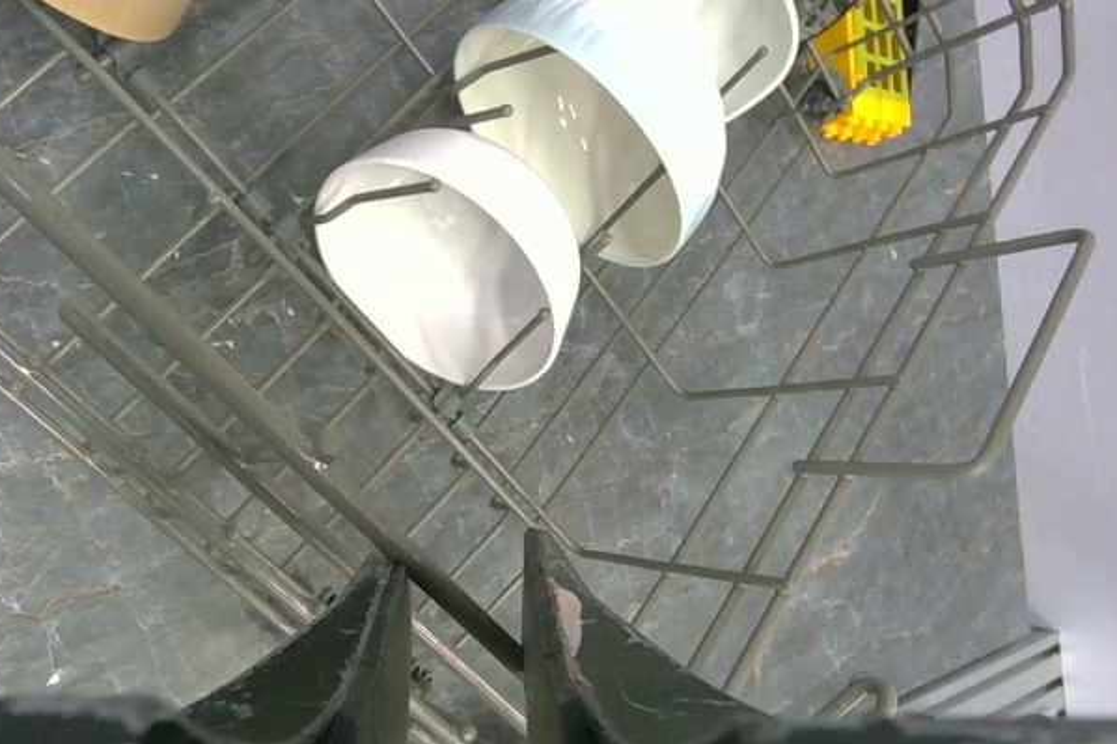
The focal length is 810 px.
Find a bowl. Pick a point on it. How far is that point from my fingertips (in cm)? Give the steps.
Where the fingertips would meet: at (466, 551), depth ≈ 14.9 cm
Bowl: at (450, 250), depth ≈ 34.7 cm
Ahead = object depth - fingertip depth = 34.7 - 14.9 = 19.8 cm
Right of the fingertips ≈ -0.9 cm
Down from the fingertips ≈ -10.4 cm
Straight-line distance = √(ahead² + right² + down²) = √(19.8² + (-0.9)² + (-10.4)²) = 22.4 cm
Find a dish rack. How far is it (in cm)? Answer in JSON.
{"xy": [422, 474], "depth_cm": 39.5}
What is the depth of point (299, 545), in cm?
36.4
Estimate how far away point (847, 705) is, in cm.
55.0
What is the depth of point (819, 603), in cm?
54.5
